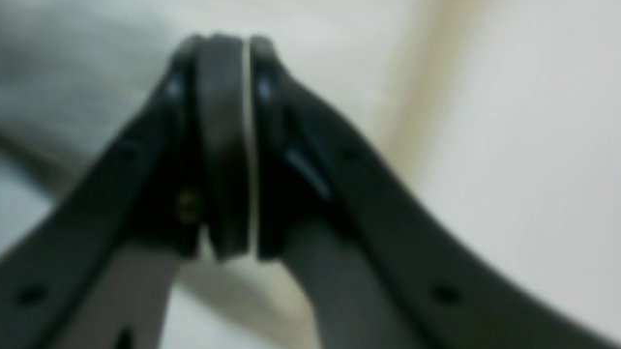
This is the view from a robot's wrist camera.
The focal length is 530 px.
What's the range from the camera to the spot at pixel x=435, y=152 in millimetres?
202 mm

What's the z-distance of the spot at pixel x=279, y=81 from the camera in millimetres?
98 mm

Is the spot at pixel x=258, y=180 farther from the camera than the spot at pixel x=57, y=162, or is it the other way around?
the spot at pixel x=57, y=162

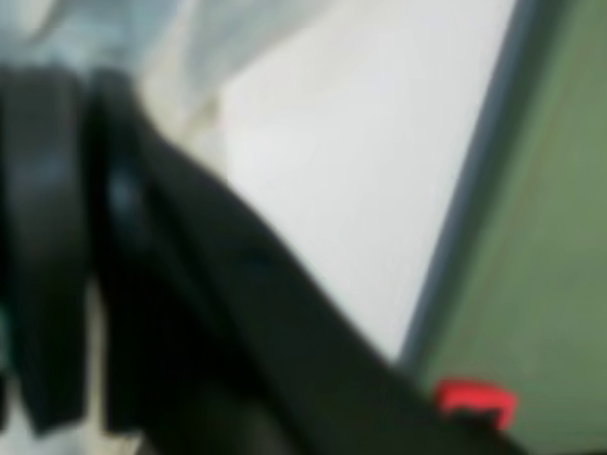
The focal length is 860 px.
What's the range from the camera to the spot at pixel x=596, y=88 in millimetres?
261 mm

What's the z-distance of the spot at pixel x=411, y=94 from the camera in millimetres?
225 mm

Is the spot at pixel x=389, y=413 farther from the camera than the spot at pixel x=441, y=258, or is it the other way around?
the spot at pixel x=441, y=258

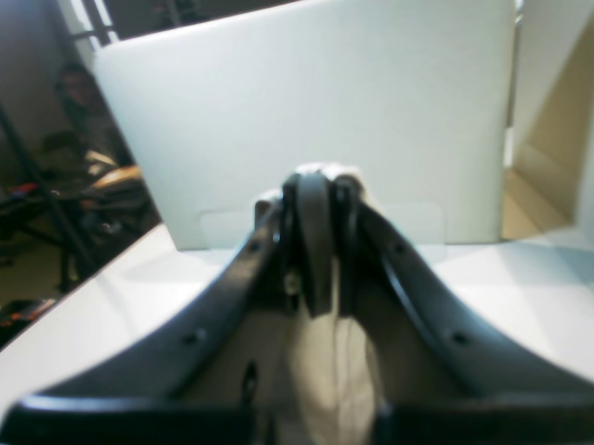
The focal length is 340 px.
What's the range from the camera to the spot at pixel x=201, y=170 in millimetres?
718 mm

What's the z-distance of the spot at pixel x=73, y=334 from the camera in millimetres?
644 mm

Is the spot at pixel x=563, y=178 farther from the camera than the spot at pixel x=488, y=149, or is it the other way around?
the spot at pixel x=563, y=178

